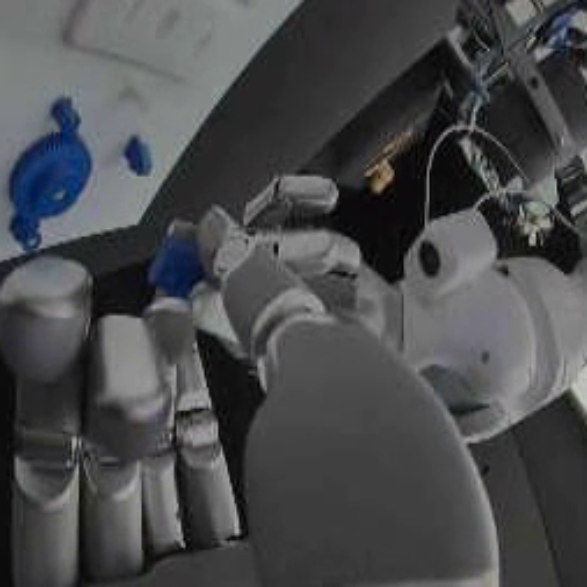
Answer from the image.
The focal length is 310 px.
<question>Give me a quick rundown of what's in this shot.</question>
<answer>A grey robot hand is in the foreground next to a second robot hand, with blue parts on a pale surface at the upper left and exposed wiring at the upper right.</answer>
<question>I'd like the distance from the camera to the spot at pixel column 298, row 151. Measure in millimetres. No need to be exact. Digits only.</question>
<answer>593</answer>
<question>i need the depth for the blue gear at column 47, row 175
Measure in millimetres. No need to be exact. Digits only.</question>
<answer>156</answer>
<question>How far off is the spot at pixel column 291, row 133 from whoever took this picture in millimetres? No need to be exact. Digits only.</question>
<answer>489</answer>
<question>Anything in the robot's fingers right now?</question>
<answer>A small blue piece appears to be held at the fingertips.</answer>
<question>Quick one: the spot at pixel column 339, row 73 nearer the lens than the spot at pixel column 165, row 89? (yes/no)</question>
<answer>no</answer>
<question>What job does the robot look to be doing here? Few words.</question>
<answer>Handling small blue parts</answer>
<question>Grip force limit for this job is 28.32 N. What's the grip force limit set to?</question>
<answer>The grip force limit is 28.32 N.</answer>
